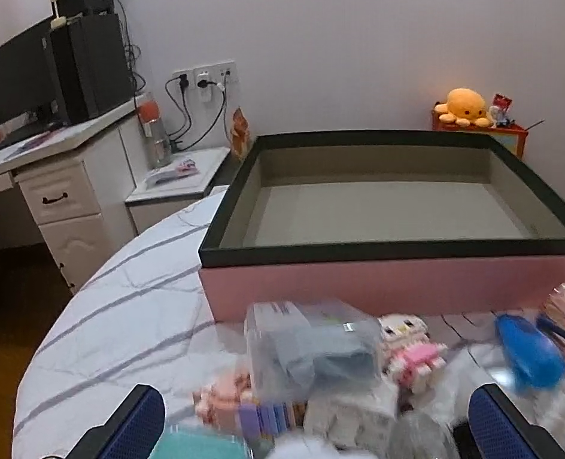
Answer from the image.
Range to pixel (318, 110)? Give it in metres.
1.361m.
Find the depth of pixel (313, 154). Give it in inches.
16.7in.
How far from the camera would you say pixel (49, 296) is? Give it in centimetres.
151.6cm.
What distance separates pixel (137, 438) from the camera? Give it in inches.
3.3in.
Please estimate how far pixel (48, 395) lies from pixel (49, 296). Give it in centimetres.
164.1cm.
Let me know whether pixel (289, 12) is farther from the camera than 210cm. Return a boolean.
False
